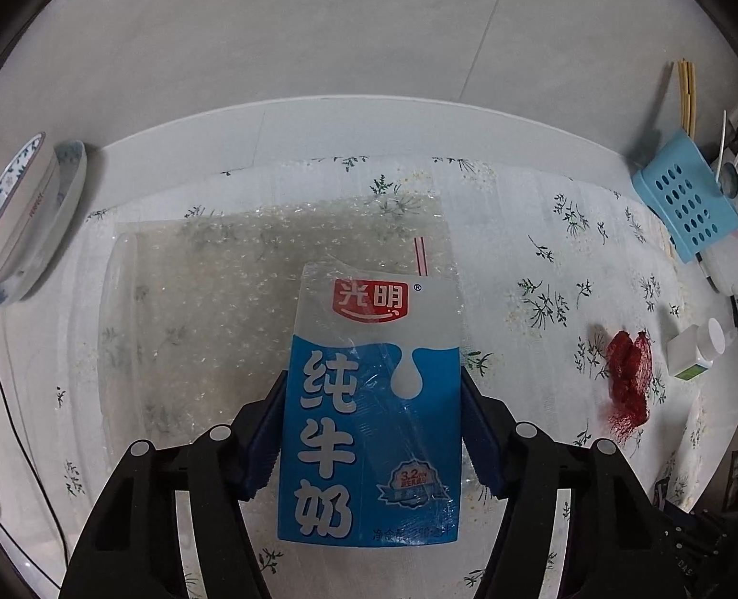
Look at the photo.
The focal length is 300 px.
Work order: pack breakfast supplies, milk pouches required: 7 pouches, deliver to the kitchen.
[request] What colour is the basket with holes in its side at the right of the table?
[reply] Light blue
[request] Which is nearest the camera out of pixel (361, 451) and the flowery tablecloth at pixel (532, 239)? Answer in a sentence.
[reply] Measured from the camera, the closer of pixel (361, 451) and the flowery tablecloth at pixel (532, 239) is pixel (361, 451).
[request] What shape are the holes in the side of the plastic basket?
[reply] Round or oval
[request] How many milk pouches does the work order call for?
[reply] The work order calls for 7 milk pouches.
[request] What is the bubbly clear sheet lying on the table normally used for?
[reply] Bubble wrap is normally used to cushion and protect fragile items during packing or shipping.
